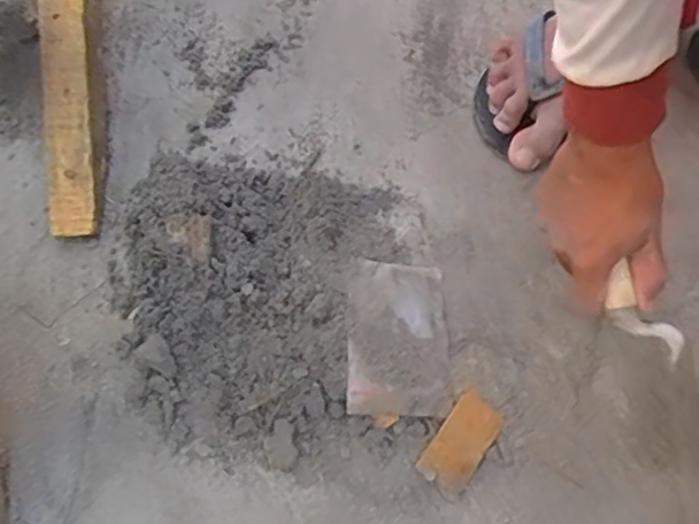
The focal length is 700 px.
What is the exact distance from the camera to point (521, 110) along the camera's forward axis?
64.4 cm

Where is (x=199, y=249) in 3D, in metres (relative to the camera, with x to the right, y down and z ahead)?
(-0.122, -0.010, 0.570)

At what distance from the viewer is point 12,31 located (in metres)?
0.712

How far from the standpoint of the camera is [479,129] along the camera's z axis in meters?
0.654

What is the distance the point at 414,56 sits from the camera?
70.1cm

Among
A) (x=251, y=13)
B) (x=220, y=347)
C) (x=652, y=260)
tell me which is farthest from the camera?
(x=251, y=13)

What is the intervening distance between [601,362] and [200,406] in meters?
0.328

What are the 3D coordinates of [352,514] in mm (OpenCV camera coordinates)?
(2, 192, 535)

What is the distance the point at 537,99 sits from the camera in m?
0.640

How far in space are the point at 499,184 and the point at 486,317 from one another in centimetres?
13.2

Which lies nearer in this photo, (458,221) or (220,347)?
(220,347)

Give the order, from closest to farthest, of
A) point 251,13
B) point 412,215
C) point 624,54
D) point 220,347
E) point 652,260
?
point 624,54 < point 652,260 < point 220,347 < point 412,215 < point 251,13

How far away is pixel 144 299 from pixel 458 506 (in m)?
0.304

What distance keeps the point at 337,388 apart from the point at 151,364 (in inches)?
5.97

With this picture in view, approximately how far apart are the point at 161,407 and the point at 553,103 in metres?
0.429

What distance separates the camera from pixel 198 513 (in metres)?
0.540

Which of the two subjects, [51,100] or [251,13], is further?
[251,13]

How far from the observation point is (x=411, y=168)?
0.652 m

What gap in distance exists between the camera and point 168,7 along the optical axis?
2.351 feet

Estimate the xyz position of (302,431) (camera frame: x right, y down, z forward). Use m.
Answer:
(-0.036, 0.132, 0.548)

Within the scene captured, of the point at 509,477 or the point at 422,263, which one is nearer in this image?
the point at 509,477

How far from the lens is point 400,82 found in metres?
0.689

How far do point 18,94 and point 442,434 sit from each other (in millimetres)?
512
